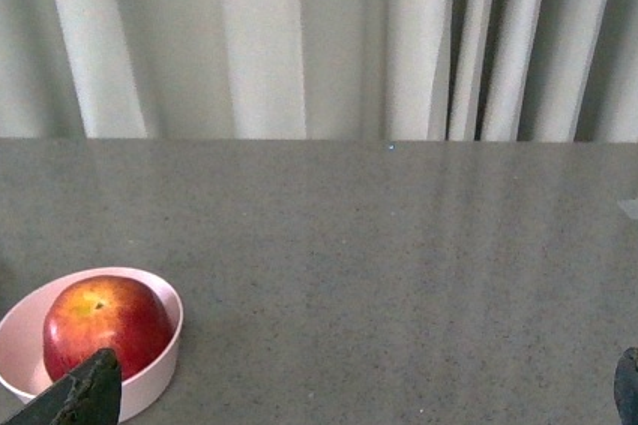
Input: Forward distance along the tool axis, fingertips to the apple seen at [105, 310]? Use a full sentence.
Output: The apple seen at [105, 310] lies ahead of the gripper tips, along the gripper axis, by 21.2 cm.
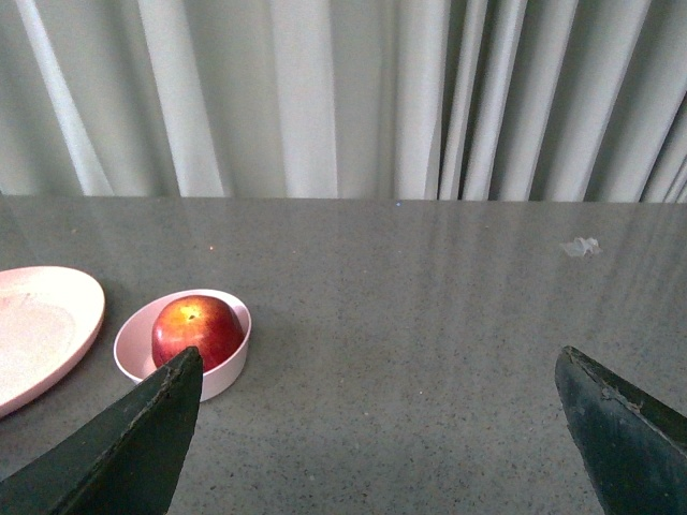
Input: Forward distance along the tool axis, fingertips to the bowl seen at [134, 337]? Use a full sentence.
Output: The bowl seen at [134, 337] lies ahead of the gripper tips, along the gripper axis, by 23.6 cm.
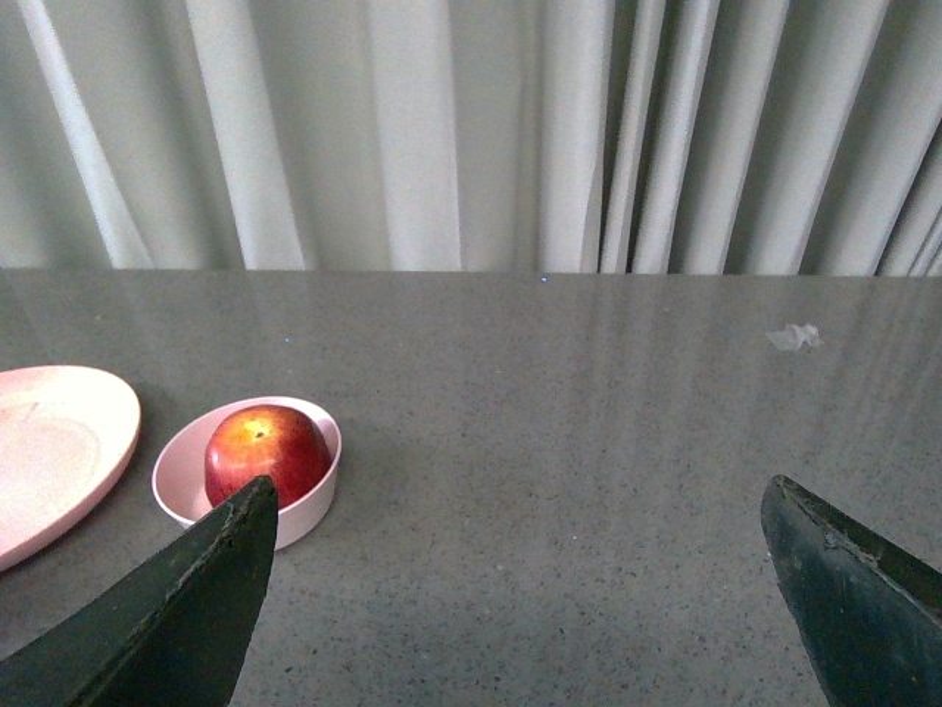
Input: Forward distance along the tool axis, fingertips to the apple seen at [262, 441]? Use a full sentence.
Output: The apple seen at [262, 441] lies ahead of the gripper tips, along the gripper axis, by 21.1 cm.
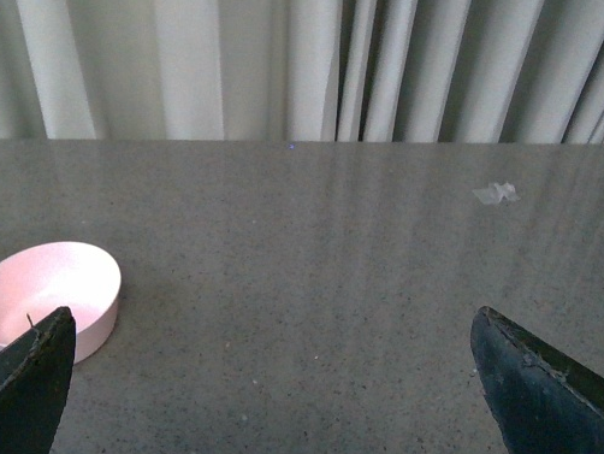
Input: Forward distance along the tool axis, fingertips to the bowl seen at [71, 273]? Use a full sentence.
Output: The bowl seen at [71, 273] lies ahead of the gripper tips, along the gripper axis, by 27.5 cm.
